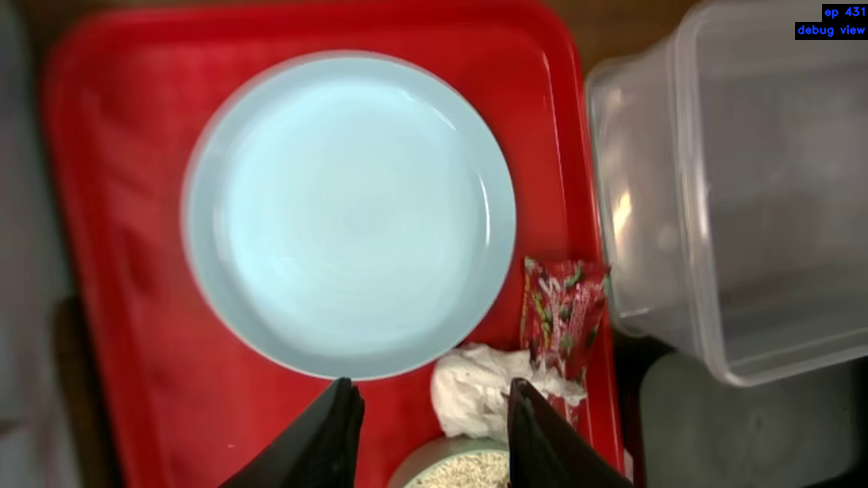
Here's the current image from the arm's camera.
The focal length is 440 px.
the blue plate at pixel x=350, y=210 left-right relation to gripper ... left
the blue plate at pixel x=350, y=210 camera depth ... 268 millimetres
